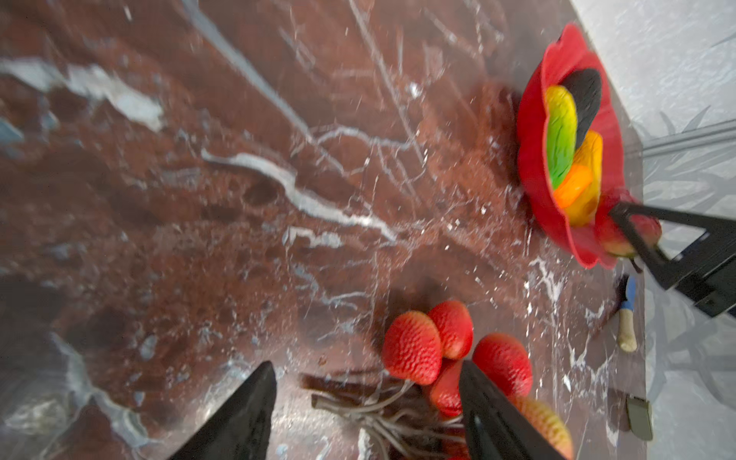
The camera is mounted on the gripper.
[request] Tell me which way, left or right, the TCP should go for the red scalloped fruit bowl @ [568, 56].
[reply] The answer is right.
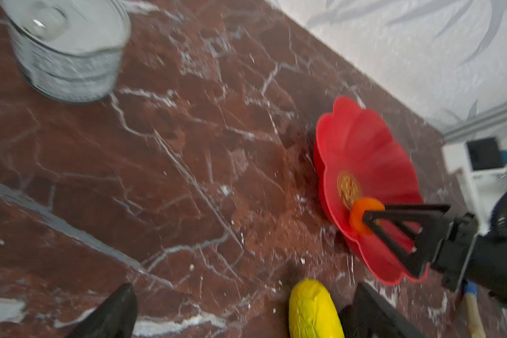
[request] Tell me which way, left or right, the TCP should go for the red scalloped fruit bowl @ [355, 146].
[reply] The answer is right.
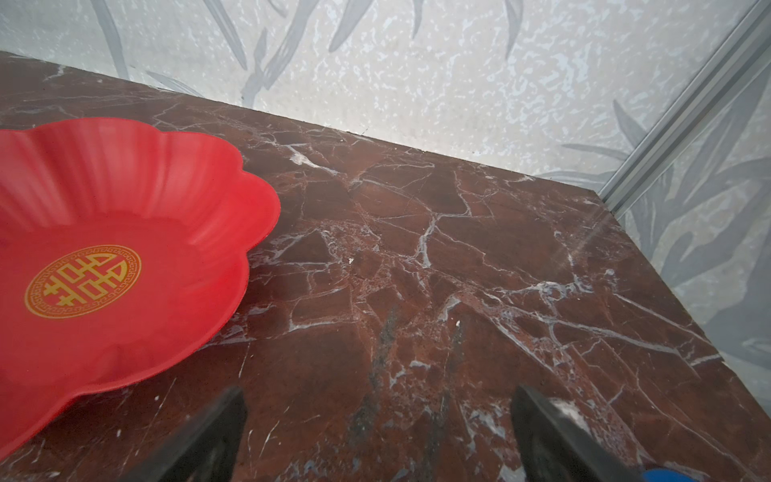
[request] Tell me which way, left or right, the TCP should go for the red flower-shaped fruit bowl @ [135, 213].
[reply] The answer is left.
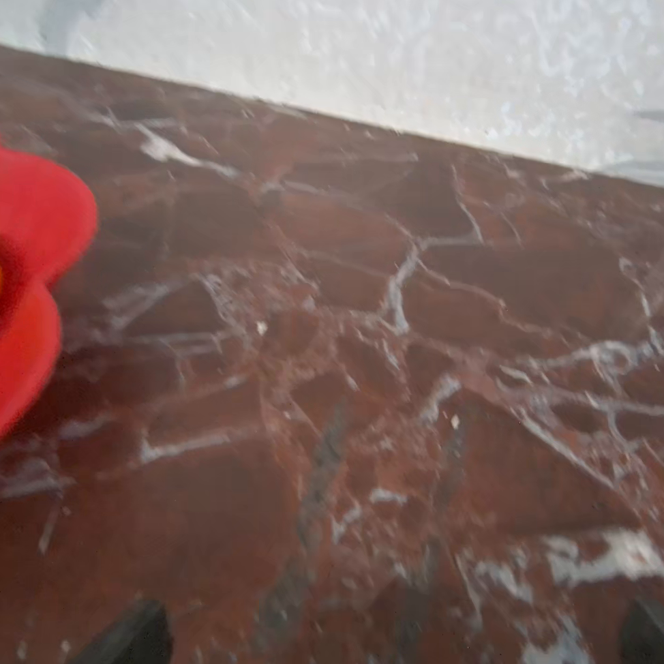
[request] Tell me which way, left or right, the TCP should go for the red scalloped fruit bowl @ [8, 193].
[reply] The answer is left.
